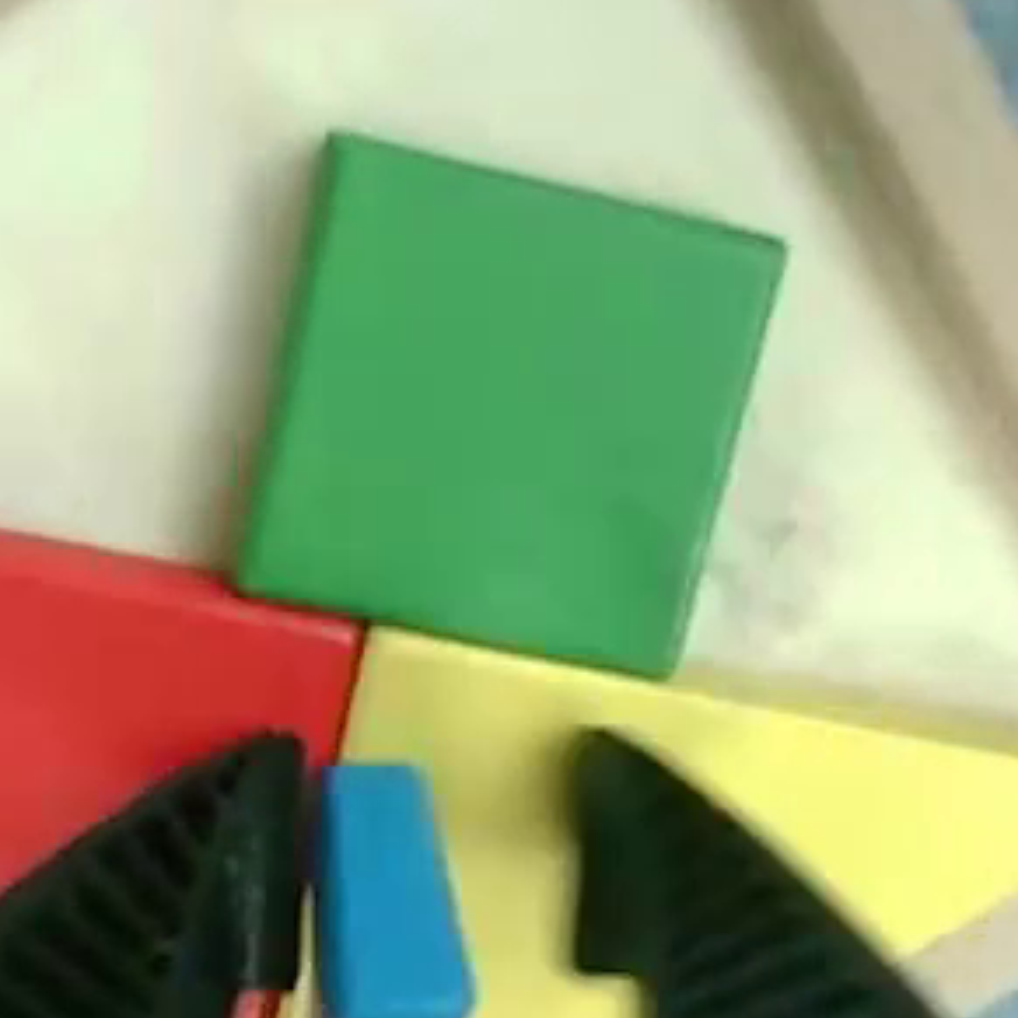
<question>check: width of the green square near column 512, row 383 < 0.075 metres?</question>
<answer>yep</answer>
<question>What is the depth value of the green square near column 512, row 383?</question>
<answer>0.119 metres or so.</answer>
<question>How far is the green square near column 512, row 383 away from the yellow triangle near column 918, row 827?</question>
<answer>Looks like 0.051 metres.</answer>
